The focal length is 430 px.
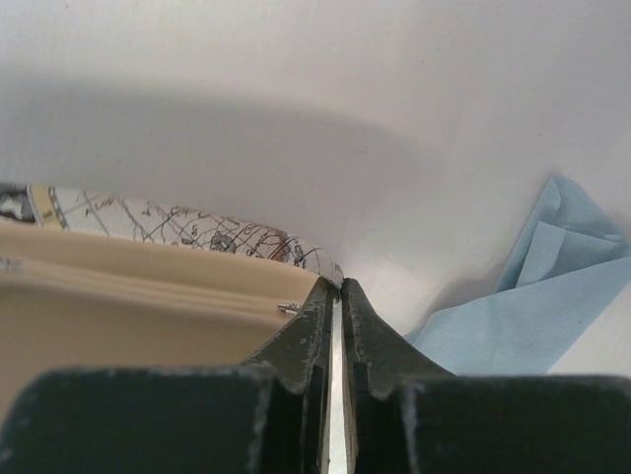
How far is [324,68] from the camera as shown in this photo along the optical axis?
152mm

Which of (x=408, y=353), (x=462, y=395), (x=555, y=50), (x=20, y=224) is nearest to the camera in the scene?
(x=462, y=395)

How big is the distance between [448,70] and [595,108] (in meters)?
0.05

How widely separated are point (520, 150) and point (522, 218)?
2.5 cm

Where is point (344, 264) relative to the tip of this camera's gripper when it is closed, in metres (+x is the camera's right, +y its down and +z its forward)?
(0.004, -0.006, 0.020)

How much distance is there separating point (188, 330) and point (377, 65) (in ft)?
0.41

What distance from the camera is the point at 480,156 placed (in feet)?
0.50

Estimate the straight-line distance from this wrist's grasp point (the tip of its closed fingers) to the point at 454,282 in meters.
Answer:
0.05

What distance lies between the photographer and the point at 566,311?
0.15m

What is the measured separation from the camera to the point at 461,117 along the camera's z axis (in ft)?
0.49

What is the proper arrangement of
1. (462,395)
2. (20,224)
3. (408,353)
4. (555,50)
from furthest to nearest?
(20,224) → (555,50) → (408,353) → (462,395)

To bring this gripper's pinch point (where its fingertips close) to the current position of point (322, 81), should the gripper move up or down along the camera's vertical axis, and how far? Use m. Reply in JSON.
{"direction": "up", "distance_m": 0.073}

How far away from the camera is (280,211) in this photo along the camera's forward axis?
0.17 m

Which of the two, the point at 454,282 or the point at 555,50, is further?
the point at 454,282

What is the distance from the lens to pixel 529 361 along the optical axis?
0.480 ft

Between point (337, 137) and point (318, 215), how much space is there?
0.100 feet

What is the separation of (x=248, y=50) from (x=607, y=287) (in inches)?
6.10

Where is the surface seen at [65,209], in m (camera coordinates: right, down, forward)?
(-0.090, -0.010, 0.158)

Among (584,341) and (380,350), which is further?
(584,341)

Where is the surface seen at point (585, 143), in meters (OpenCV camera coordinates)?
(0.096, -0.033, 0.145)

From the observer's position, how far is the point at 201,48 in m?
0.16

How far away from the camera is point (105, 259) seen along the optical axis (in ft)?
0.56

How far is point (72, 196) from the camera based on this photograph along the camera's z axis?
0.16 metres

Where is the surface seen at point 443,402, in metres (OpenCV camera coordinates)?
(0.010, 0.013, 0.032)

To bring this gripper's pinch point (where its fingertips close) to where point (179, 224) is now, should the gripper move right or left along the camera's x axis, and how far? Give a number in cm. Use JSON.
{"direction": "left", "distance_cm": 5.8}

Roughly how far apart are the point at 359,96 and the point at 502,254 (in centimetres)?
8.1
